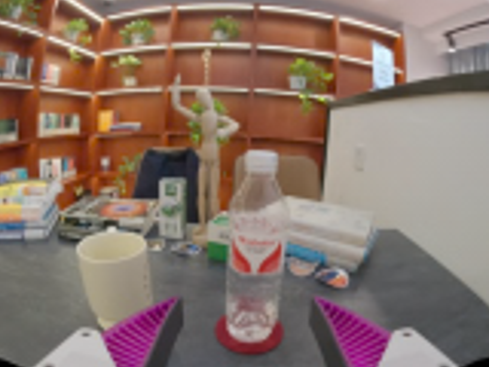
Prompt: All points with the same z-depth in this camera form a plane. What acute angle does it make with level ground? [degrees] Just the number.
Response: 78

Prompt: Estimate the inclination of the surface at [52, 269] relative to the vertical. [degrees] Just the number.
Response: 90

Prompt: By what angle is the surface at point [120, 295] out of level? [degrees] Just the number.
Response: 89

